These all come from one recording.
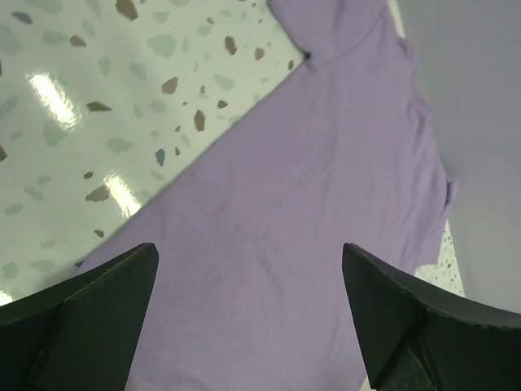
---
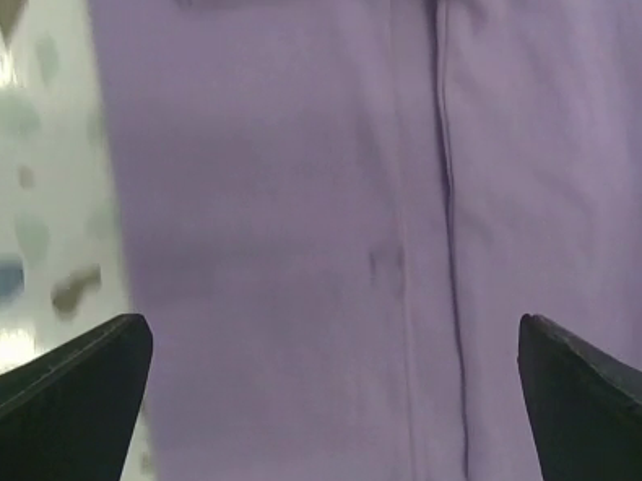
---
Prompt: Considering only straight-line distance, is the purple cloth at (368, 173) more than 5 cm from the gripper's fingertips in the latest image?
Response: Yes

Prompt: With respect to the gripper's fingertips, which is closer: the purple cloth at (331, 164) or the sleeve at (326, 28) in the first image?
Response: The purple cloth

